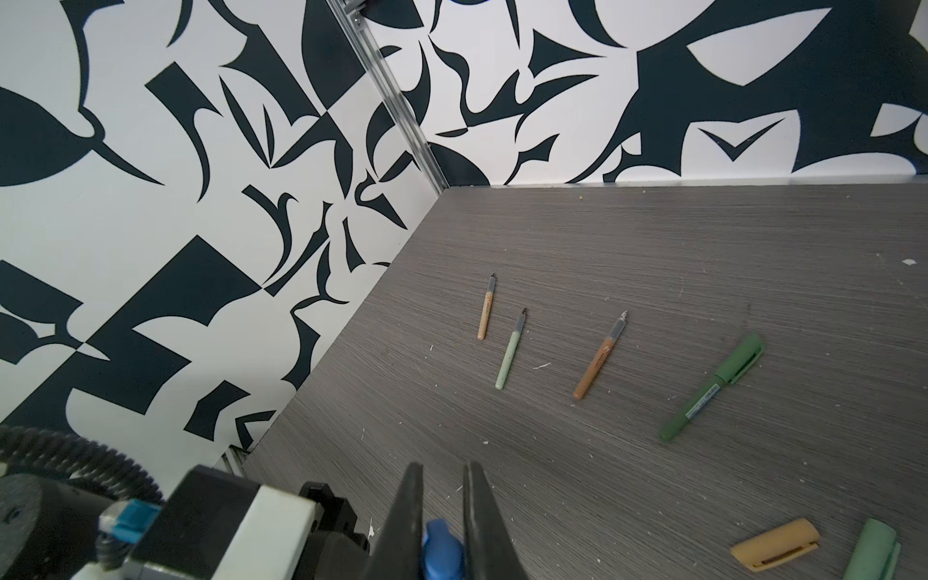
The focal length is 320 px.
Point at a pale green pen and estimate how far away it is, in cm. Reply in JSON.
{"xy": [520, 323], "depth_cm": 47.9}
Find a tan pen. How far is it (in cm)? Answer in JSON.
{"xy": [604, 351], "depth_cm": 39.0}
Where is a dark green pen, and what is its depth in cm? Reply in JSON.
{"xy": [749, 351], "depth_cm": 32.0}
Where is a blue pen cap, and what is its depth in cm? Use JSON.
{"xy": [449, 546], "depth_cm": 7.3}
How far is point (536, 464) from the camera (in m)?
0.36
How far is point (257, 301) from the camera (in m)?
0.63
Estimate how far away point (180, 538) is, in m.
0.10
